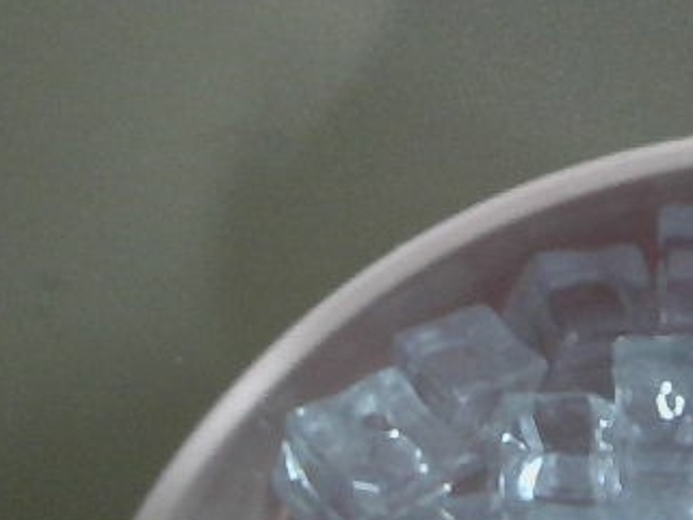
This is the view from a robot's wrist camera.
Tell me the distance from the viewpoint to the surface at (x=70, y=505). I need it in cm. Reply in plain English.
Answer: The distance from the camera to the surface at (x=70, y=505) comes out to 23.7 cm.
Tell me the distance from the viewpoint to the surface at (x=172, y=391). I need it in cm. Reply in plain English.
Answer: The distance from the camera to the surface at (x=172, y=391) comes out to 23.2 cm.
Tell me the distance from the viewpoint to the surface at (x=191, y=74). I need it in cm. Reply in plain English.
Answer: The distance from the camera to the surface at (x=191, y=74) comes out to 22.2 cm.
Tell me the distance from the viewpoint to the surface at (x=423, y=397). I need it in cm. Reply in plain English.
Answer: The distance from the camera to the surface at (x=423, y=397) comes out to 17.9 cm.
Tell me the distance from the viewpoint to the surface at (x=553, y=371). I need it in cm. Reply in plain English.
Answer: The distance from the camera to the surface at (x=553, y=371) comes out to 17.7 cm.
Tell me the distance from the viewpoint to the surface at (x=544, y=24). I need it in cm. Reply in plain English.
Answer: The distance from the camera to the surface at (x=544, y=24) comes out to 21.5 cm.
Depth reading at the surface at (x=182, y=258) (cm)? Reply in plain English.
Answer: The z-distance from the camera to the surface at (x=182, y=258) is 22.8 cm.
